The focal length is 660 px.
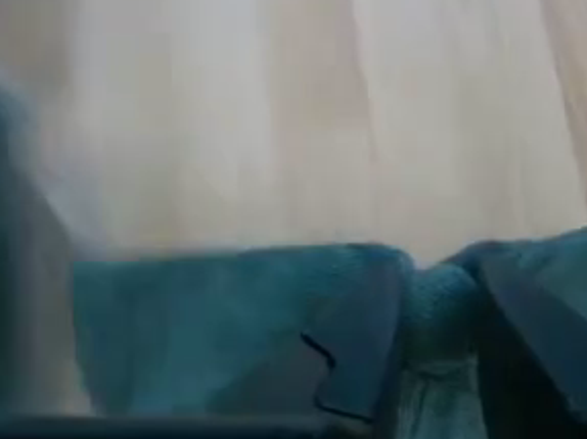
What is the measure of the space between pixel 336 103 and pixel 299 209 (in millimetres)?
55

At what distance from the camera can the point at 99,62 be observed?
0.34 m

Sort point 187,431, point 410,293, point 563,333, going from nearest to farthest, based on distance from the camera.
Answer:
point 187,431, point 563,333, point 410,293

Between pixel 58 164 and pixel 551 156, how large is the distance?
0.772 ft

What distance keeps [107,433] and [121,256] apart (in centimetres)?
28.9

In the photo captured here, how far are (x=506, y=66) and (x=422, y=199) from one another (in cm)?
8.0

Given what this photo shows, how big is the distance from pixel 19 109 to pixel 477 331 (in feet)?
0.98

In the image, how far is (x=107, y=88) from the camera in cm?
33.2

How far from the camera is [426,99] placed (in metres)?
0.32

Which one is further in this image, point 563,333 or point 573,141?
point 573,141

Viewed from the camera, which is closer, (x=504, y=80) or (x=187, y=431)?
(x=187, y=431)

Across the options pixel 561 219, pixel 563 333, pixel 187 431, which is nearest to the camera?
pixel 187 431

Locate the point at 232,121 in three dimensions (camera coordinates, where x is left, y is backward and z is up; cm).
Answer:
(2.8, -32.3, 4.8)

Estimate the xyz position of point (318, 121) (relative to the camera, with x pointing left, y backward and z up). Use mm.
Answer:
(-13, -319, 48)

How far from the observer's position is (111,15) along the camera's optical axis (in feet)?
1.11

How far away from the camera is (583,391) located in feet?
0.20

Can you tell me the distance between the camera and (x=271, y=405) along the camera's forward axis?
6.2 centimetres

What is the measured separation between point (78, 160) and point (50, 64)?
0.173 feet

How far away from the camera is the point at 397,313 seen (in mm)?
84

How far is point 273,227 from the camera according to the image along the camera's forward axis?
31.2 cm

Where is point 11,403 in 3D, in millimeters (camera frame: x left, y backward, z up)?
(119, -304, -78)

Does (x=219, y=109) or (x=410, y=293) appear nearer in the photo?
(x=410, y=293)

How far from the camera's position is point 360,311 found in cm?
8.3
